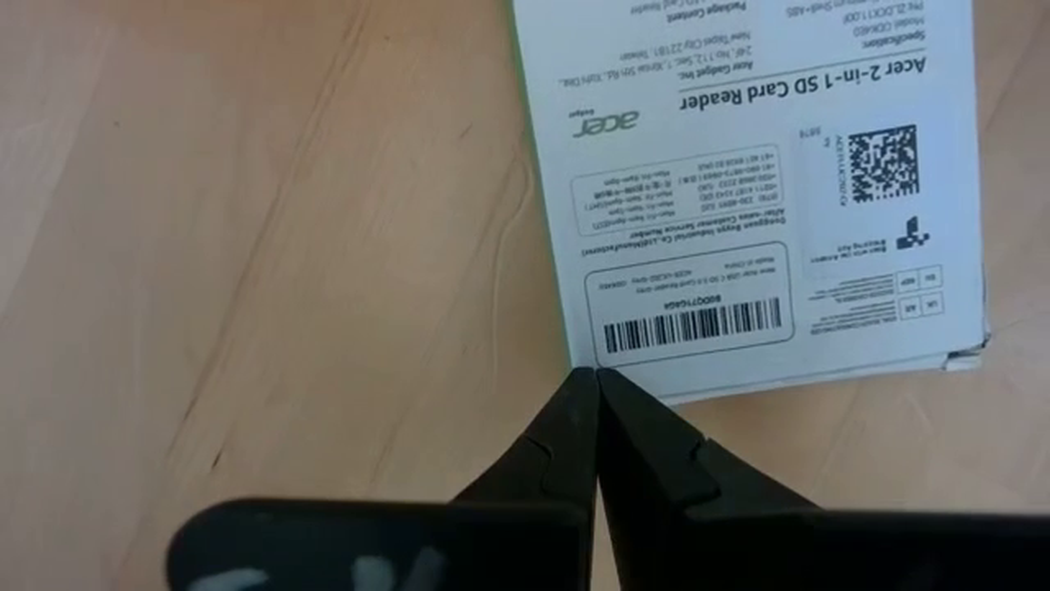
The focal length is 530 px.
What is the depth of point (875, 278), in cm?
10.6
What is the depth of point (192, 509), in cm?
12.2
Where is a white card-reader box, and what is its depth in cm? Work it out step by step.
Position in the image: (753, 181)
Edge pixels: (545, 204), (977, 184)
Size in pixels = sqrt((977 - 545)**2 + (204 - 184)**2) = 432 px
True size ~ 8.5 cm
Depth = focal length * true size / size in pixels = 530 * 8.5 / 432 = 10.4 cm
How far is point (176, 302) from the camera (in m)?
0.119
